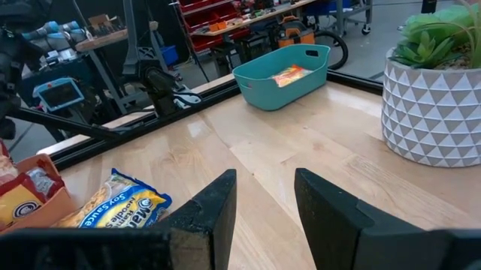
<question>how far r the fingers from the packet at 128,205
Answer in centimetres. Reply in plain English.</question>
<answer>About 26.4 cm straight-line.</answer>
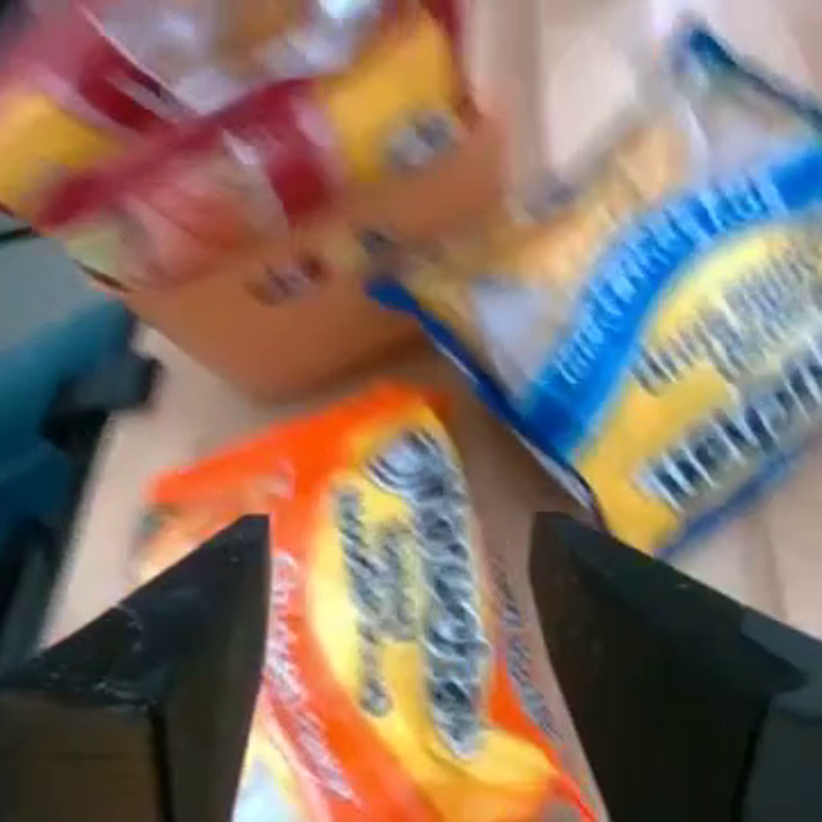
<question>how far r the fingers from the packet at 672,309
Answer in centimetres. Reply in plain English.</question>
<answer>About 12.0 cm straight-line.</answer>
